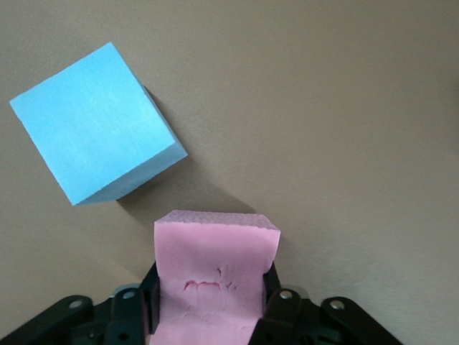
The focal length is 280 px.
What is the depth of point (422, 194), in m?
0.205
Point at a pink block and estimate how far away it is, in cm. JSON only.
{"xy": [214, 277], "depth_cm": 13.6}
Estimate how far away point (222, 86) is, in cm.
20.0
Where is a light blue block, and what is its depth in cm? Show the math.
Position in the image: (93, 133)
Endpoints: (45, 162), (149, 95)
Size in pixels = sqrt((149 - 45)^2 + (162 - 95)^2) = 124 px
Actual size: about 6.0 cm
Depth = focal length * actual size / size in pixels = 280 * 6.0 / 124 = 13.5 cm
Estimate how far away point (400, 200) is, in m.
0.204
